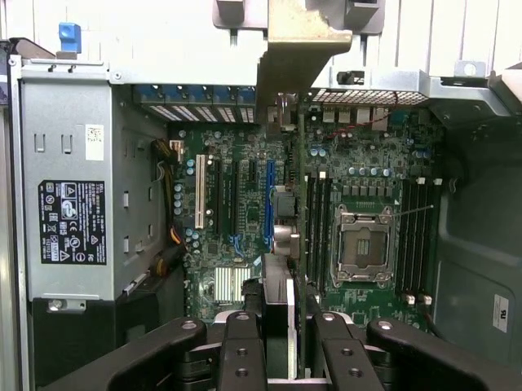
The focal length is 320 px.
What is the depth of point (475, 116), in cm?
27.7
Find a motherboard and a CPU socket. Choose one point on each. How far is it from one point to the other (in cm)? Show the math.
Motherboard: pixel (372, 178), depth ≈ 38.2 cm
CPU socket: pixel (363, 236), depth ≈ 38.6 cm
Difference across the image ≈ 7.0 cm
Depth difference = 38.6 − 38.2 = 0.4 cm
Straight-line distance = √(difference across the image² + depth difference²) = √(7.0² + 0.4²) = 7.0 cm
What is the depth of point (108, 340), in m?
0.247
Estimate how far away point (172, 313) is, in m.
0.336
